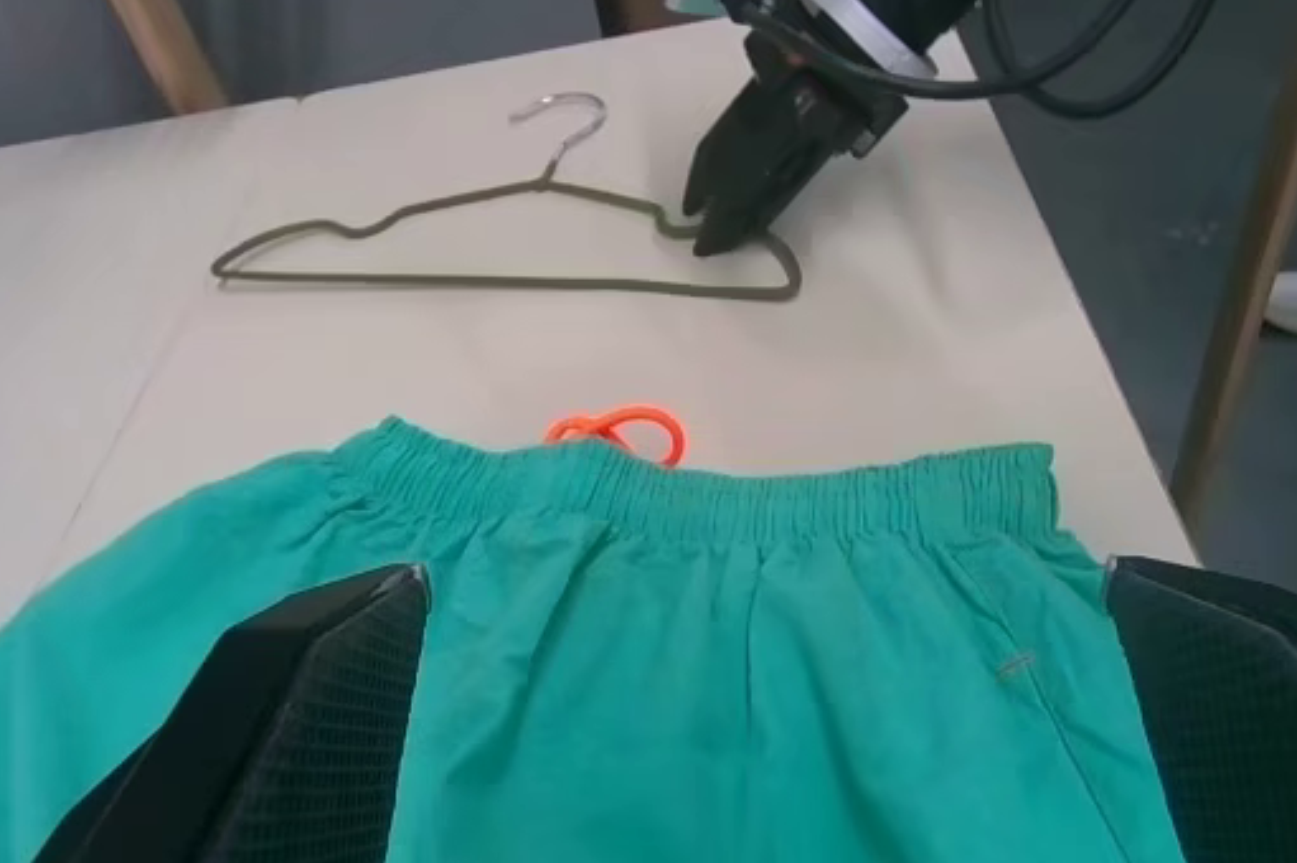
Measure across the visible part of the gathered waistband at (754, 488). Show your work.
Physical size ≈ 21.5 cm
Opposite edges: (348, 472), (1055, 500)
Apparent size = sqrt((1055 - 348)^2 + (500 - 472)^2) = 708 px
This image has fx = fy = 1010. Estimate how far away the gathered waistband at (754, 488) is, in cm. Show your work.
Distance = focal length * physical size / apparent size = 1010 * 21.5 / 708 = 30.7 cm
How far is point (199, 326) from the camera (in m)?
0.448
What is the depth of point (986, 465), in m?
0.284
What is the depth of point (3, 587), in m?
0.352
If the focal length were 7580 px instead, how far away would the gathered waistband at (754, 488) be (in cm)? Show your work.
Distance = focal length * physical size / apparent size = 7580 * 21.5 / 708 = 230.2 cm
